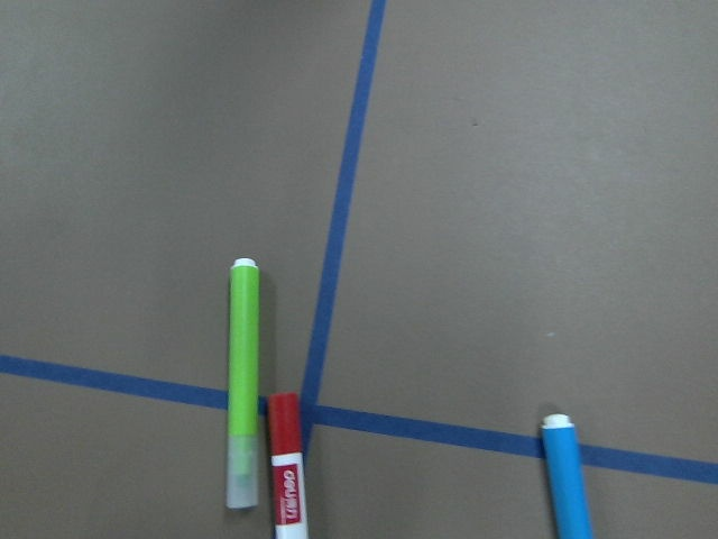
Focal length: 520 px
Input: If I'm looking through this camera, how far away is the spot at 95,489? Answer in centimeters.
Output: 27.8 cm
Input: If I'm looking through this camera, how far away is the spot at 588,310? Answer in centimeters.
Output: 28.6 cm
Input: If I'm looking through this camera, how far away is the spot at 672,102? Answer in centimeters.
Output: 31.9 cm
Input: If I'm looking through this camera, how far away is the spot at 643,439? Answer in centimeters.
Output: 26.5 cm
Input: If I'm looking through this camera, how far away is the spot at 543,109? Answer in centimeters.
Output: 32.4 cm
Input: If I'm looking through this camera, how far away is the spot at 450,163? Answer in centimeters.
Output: 31.8 cm
